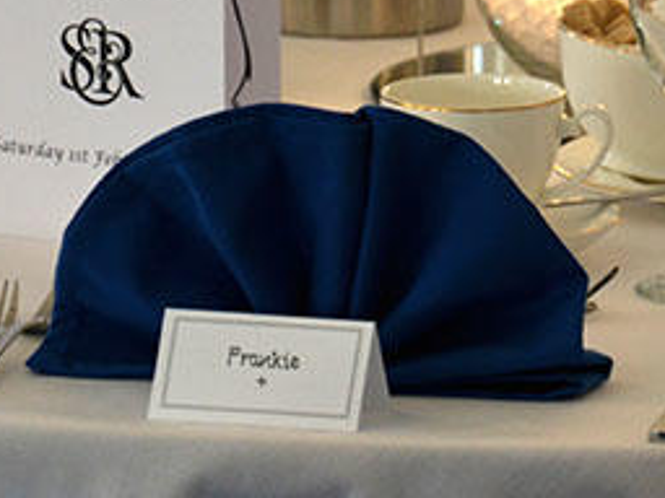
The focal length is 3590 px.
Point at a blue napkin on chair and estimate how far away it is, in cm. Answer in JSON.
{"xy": [326, 250], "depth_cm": 150.6}
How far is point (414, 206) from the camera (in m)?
1.52
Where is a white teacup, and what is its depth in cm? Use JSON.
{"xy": [502, 120], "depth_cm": 162.1}
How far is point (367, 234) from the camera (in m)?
1.50
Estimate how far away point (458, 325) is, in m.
1.51
